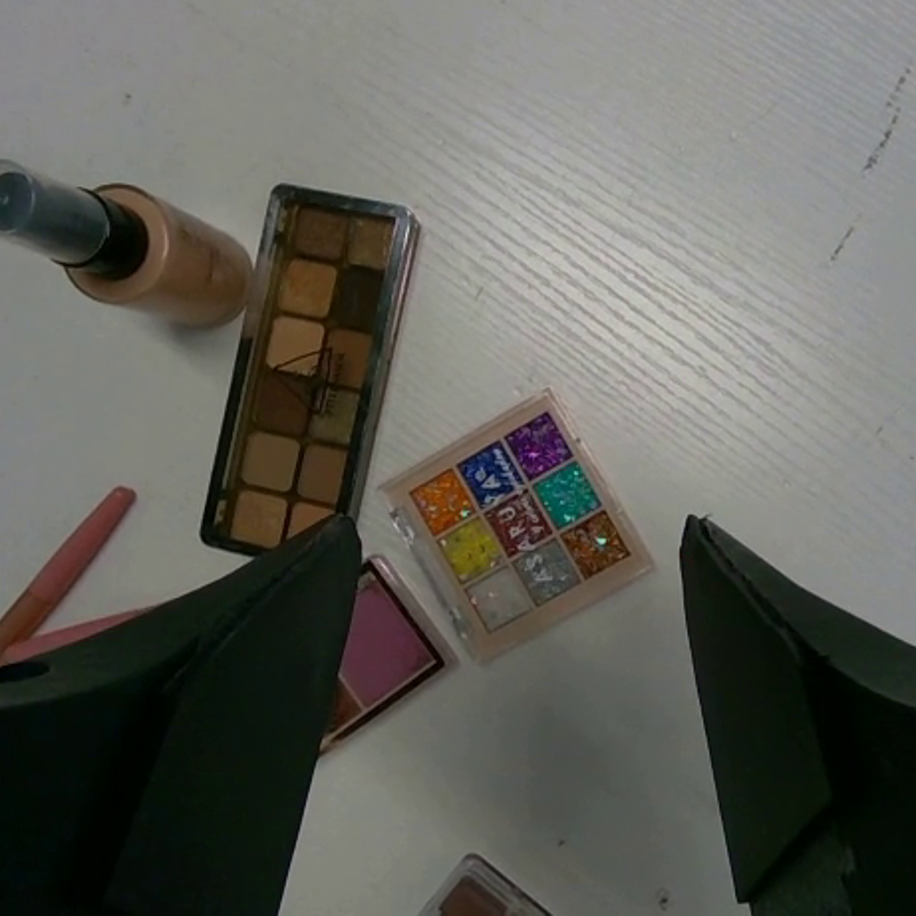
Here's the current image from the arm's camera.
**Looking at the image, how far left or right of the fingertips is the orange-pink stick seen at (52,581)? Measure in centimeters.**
Left: 17.7 centimeters.

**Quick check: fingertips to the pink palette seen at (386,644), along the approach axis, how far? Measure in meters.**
0.036 meters.

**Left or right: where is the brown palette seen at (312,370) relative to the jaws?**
Left.

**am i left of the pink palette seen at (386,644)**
No.

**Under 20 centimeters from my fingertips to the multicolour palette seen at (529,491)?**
Yes.

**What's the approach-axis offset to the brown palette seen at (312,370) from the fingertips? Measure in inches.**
4.4 inches.

